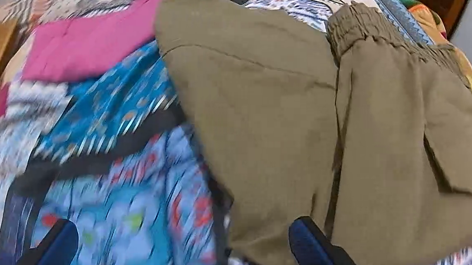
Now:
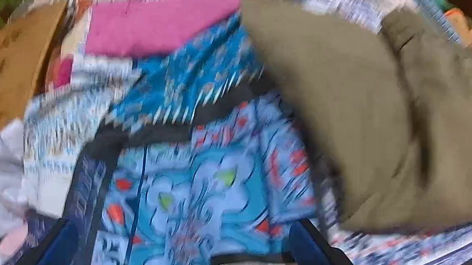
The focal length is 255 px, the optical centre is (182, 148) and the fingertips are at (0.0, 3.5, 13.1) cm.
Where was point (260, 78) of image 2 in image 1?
[177, 104]
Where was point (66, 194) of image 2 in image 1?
out of view
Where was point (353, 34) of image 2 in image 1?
[285, 38]
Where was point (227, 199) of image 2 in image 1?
[131, 246]
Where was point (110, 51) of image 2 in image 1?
[45, 77]
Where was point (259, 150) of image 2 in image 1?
[164, 192]
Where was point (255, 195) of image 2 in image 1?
[160, 242]
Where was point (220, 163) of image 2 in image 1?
[131, 204]
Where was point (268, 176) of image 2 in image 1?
[170, 225]
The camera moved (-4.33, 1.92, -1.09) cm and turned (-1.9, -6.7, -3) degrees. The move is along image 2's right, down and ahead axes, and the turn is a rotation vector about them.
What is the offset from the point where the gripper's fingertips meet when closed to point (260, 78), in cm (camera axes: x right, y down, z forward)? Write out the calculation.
Same point in image 1: (177, 104)
Lens distortion: too large to triangulate
Depth by eye ≈ 19.0 cm
Right of the camera ≈ 6.2 cm
Down from the camera ≈ -5.6 cm
From the fingertips = (right, down, depth) − fingertips = (6.2, -5.6, 19.0) − (0.0, 3.5, 13.1) = (6.2, -9.1, 5.9) cm
Would the fingertips close on that exact spot? no
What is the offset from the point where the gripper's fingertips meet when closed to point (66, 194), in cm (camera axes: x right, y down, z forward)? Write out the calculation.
Same point in image 1: out of view, so can't triangulate
Depth by eye ≈ 20.5 cm
Right of the camera ≈ -10.2 cm
Down from the camera ≈ 4.1 cm
From the fingertips = (right, down, depth) − fingertips = (-10.2, 4.1, 20.5) − (0.0, 3.5, 13.1) = (-10.2, 0.6, 7.4) cm
Would the fingertips close on that exact spot? no
